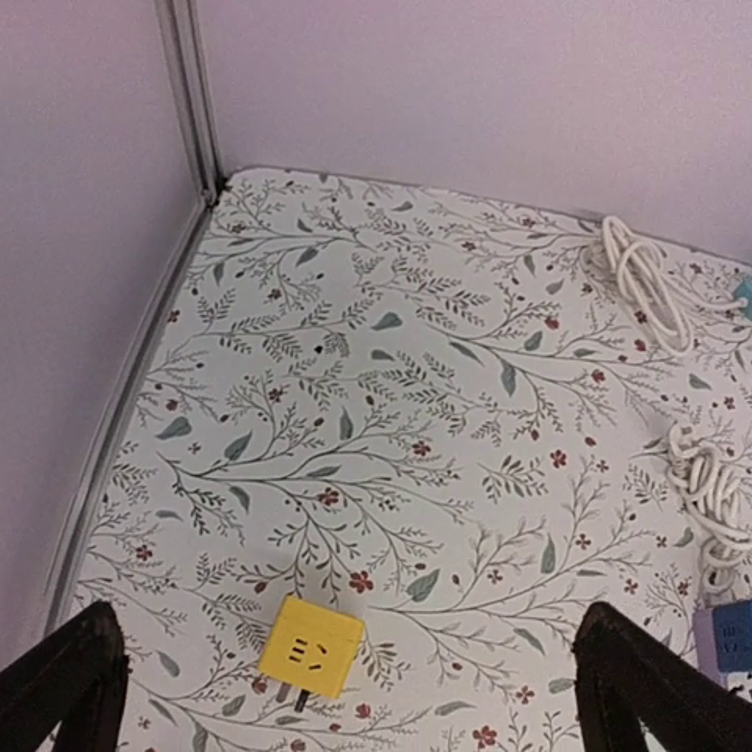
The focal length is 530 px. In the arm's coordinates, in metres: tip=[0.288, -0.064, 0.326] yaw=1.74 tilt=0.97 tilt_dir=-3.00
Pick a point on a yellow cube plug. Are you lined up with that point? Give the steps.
Yellow cube plug: at (312, 646)
Spot straight below the gripper: (332, 650)
Offset right in the picture ≈ -0.014 m
Offset up in the picture ≈ 0.002 m
Picture right, in the arm's axes = (cos(yaw), sin(yaw)) = (cos(1.74), sin(1.74)) = (-0.168, 0.986)
Picture up, in the arm's axes = (-sin(yaw), cos(yaw)) = (-0.986, -0.168)
Move = offset right × picture right + offset up × picture up = -0.014 × (-0.168, 0.986) + 0.002 × (-0.986, -0.168) = (0.000, -0.014) m
New position = tip + move = (0.288, -0.064) + (0.000, -0.014) = (0.288, -0.078) m
Length of the move = √(0.000² + (-0.014)²) = 0.014 m
Lined up (within 0.02 m)? 0.014 < 0.02, so yes
